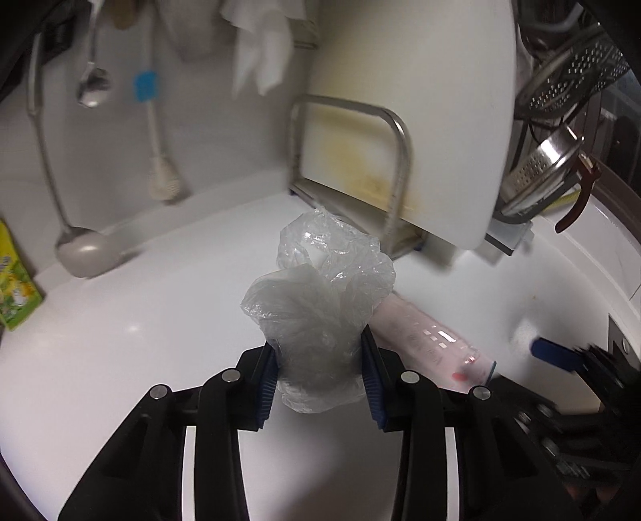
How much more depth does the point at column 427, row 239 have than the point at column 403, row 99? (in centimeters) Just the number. 12.1
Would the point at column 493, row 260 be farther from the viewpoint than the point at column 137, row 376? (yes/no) yes
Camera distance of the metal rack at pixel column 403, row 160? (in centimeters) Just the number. 18.8
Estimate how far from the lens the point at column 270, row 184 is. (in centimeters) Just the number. 38.0
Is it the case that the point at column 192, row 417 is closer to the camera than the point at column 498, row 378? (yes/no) yes
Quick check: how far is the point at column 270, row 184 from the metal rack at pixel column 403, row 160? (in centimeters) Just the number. 25.0
